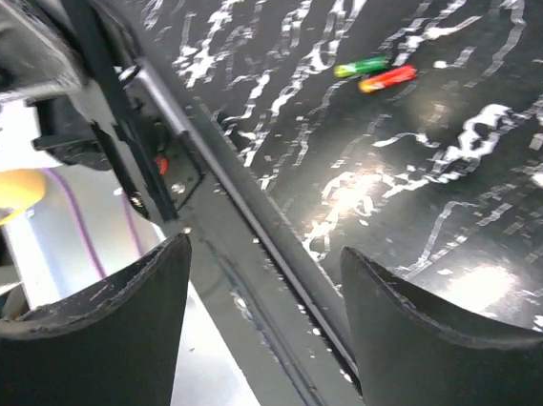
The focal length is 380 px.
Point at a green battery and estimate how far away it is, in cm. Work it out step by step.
Pixel: (376, 63)
Edges: (334, 73), (386, 61)
Apparent size = √((386 − 334)² + (73 − 61)²) = 53 px
Real size ≈ 4.6 cm
Depth = focal length × real size / apparent size = 380 × 4.6 / 53 = 33.0 cm
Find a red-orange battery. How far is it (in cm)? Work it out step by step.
Pixel: (407, 72)
Edges: (359, 88), (415, 69)
Apparent size = √((415 − 359)² + (88 − 69)²) = 59 px
Real size ≈ 4.6 cm
Depth = focal length × real size / apparent size = 380 × 4.6 / 59 = 29.6 cm
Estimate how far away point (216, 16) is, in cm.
43.4
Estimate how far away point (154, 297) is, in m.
0.104
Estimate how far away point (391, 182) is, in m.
0.319
